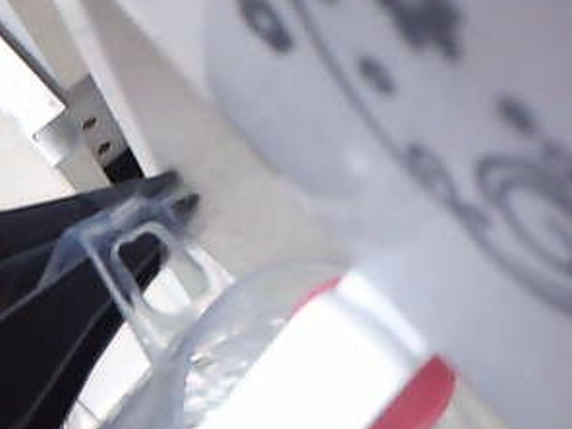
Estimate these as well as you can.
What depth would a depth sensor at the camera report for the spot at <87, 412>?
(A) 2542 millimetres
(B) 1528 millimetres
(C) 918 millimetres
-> (C) 918 millimetres
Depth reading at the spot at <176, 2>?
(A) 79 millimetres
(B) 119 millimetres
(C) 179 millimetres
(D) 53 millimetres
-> (A) 79 millimetres
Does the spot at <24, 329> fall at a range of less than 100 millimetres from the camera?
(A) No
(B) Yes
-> (A) No
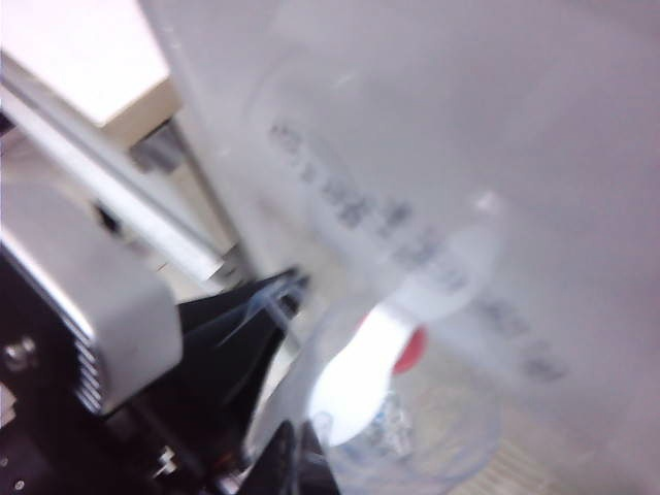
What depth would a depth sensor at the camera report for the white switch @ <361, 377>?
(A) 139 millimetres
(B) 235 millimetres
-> (A) 139 millimetres
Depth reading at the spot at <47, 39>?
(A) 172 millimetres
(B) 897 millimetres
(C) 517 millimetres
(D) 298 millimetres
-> (D) 298 millimetres
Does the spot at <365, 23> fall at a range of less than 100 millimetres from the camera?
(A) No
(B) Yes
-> (B) Yes
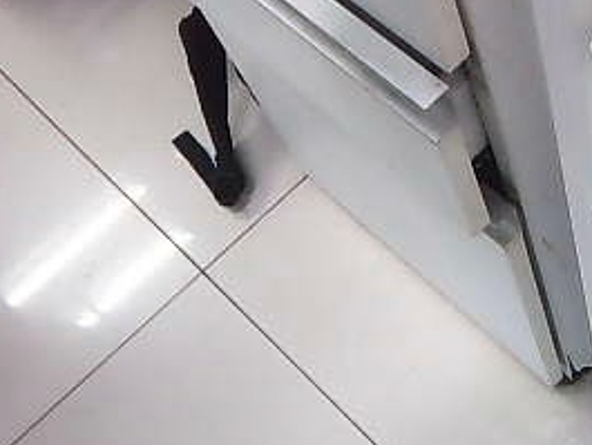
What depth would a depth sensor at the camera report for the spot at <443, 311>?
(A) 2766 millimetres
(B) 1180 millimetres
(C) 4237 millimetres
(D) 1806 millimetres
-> (B) 1180 millimetres
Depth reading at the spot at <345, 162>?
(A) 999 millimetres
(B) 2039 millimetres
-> (A) 999 millimetres
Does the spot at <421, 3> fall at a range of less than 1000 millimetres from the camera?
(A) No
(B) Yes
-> (B) Yes
